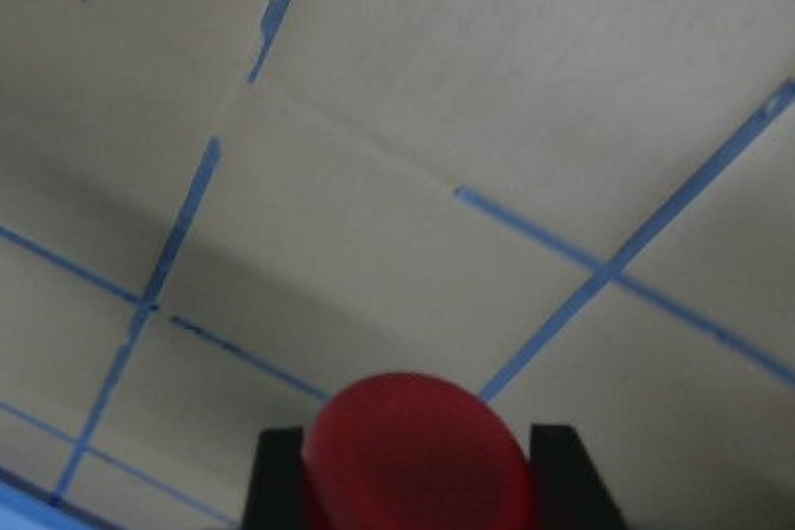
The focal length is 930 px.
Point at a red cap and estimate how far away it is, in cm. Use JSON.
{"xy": [420, 488], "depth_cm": 13.9}
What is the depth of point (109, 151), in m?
0.603
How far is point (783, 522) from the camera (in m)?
0.648
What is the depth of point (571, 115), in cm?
49.0
